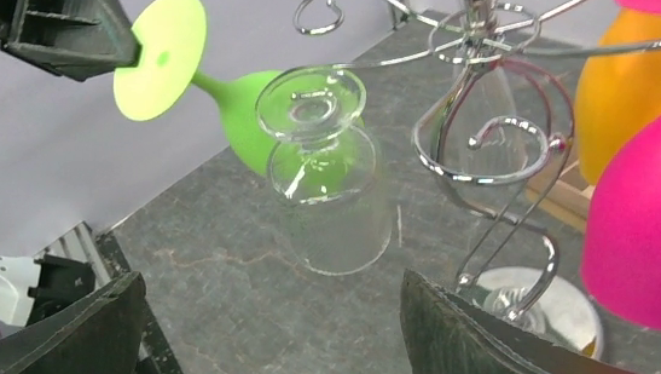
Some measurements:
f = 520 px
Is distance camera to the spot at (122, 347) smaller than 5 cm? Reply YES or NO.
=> NO
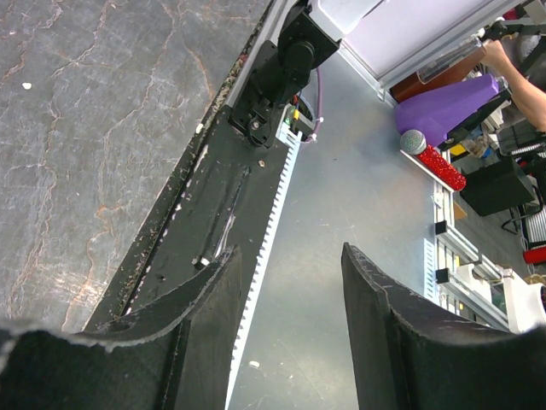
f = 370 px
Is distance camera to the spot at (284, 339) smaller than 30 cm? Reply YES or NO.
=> NO
